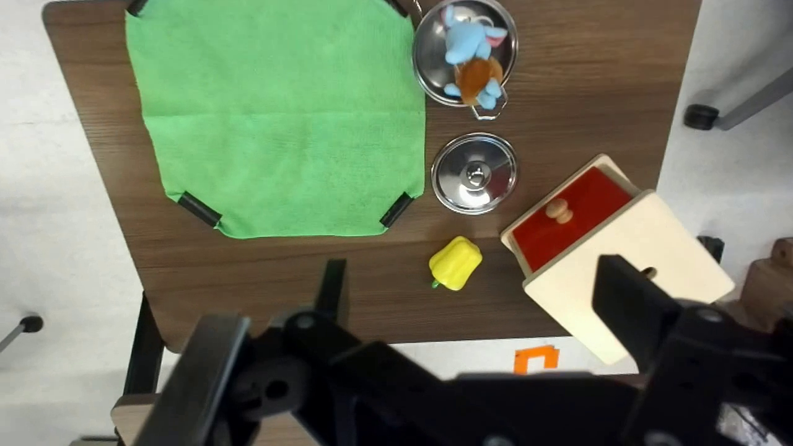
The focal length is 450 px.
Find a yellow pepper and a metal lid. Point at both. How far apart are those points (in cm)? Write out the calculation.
Yellow pepper: pixel (455, 263), depth ≈ 52.3 cm
Metal lid: pixel (474, 173), depth ≈ 50.8 cm
Gap across the image ≈ 10.4 cm
Depth gap = 52.3 − 50.8 = 1.5 cm
Distance = √(gap across the image² + depth gap²) = √(10.4² + 1.5²) = 10.5 cm
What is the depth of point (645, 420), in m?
0.073
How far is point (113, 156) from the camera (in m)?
0.501
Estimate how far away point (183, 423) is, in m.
0.080
